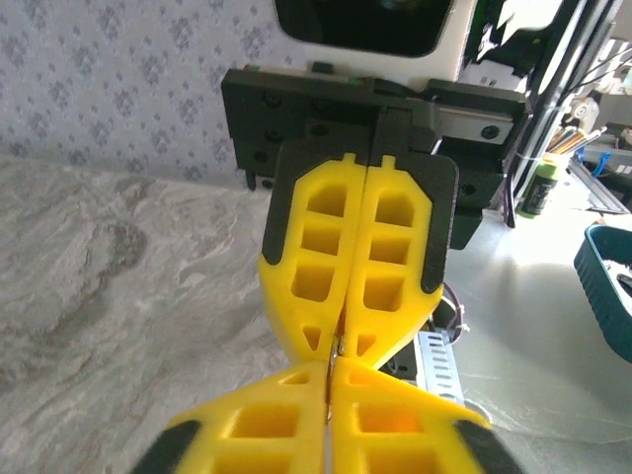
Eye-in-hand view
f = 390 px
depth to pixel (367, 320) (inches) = 4.0
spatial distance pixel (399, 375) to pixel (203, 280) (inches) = 10.6
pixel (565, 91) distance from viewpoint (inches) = 23.5
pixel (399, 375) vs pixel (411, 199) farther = pixel (399, 375)
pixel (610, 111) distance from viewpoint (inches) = 43.9
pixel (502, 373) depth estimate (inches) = 17.6
